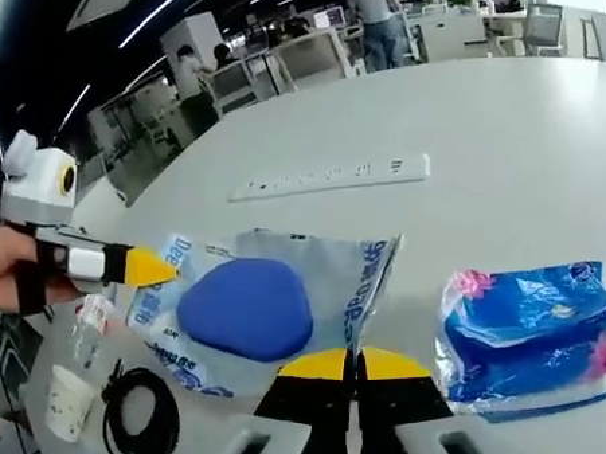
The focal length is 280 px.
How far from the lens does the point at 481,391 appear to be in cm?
11.9

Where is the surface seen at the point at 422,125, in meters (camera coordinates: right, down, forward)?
(0.180, -0.157, 0.388)

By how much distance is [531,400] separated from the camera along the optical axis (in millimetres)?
99

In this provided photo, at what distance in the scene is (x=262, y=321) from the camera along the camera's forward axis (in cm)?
16.5

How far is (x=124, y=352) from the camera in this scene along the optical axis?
0.278 m

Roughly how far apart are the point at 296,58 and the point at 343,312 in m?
1.911

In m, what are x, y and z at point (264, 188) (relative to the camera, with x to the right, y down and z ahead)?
(-0.059, -0.056, 0.418)

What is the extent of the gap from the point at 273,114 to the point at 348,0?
2.156m

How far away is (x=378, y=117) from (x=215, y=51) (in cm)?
294.2

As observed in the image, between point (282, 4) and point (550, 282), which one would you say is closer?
point (550, 282)

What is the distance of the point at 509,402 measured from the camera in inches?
4.17

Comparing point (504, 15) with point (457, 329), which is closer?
point (457, 329)

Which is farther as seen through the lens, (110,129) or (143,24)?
(110,129)

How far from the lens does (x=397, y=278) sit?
21.7cm

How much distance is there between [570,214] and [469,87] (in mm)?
393

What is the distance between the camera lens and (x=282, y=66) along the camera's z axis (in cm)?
171.9

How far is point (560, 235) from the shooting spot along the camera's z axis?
0.545ft

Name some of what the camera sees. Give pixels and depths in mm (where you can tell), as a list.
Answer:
- paper cup (67,403)
- coiled black cable (140,415)
- clear plastic bottle (85,327)
- blue packet (532,335): 111 mm
